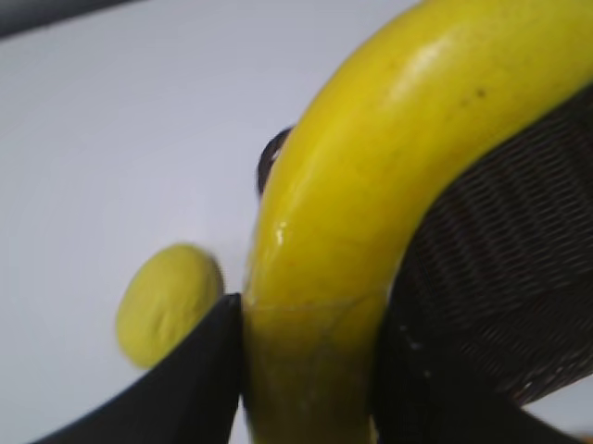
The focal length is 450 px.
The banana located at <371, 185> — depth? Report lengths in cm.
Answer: 7.8 cm
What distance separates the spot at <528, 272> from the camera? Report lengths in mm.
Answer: 350 mm
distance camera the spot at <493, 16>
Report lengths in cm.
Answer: 7.2 cm
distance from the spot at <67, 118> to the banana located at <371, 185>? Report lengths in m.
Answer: 0.408 m
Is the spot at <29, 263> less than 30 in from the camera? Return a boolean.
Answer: true
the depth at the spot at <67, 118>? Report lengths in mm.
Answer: 412 mm
